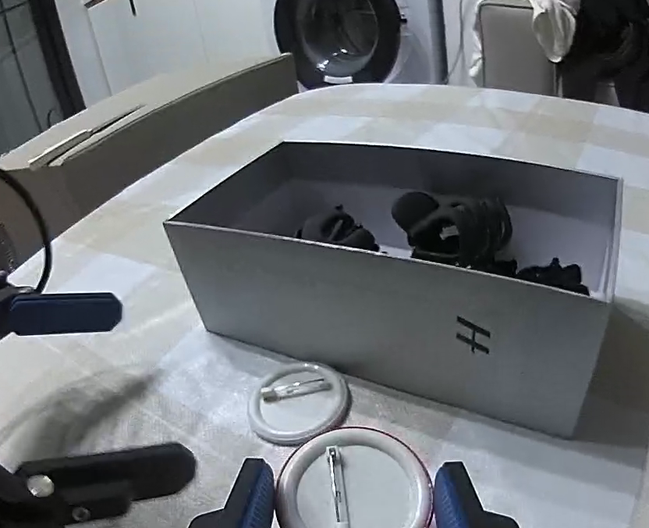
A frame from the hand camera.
the surface at (21, 138) depth estimate ... 1986 mm
the surface at (84, 39) z-depth ... 2093 mm
more distant of the surface at (601, 72) / the surface at (419, 118) ... The surface at (601, 72)
estimated depth of the surface at (156, 129) ... 561 mm
the surface at (623, 156) depth ... 358 mm
the surface at (79, 414) z-depth ... 208 mm
estimated 3D distance, the surface at (601, 72) to the surface at (21, 138) ... 2368 mm
